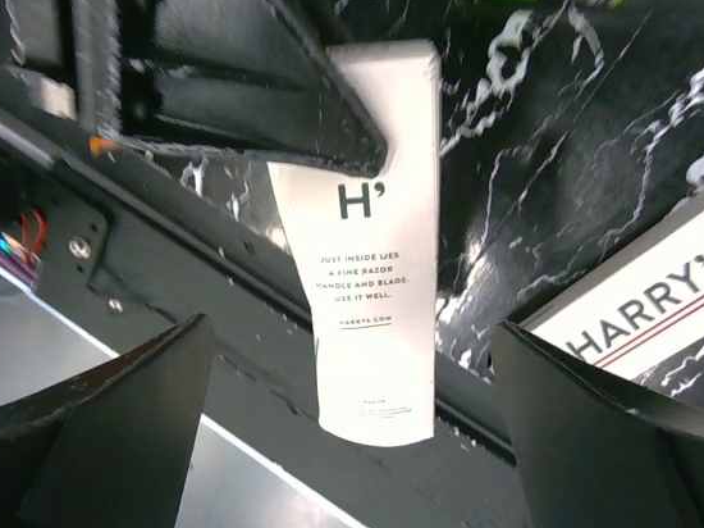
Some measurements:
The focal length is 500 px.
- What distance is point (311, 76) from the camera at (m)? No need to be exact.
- 0.14 metres or so.
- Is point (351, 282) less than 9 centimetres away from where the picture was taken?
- no
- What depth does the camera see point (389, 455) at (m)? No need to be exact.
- About 0.37 metres.
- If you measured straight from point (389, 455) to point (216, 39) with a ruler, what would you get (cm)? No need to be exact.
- Just about 32 centimetres.
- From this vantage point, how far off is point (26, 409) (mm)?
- The depth is 81 millimetres.
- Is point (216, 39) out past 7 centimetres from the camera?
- yes
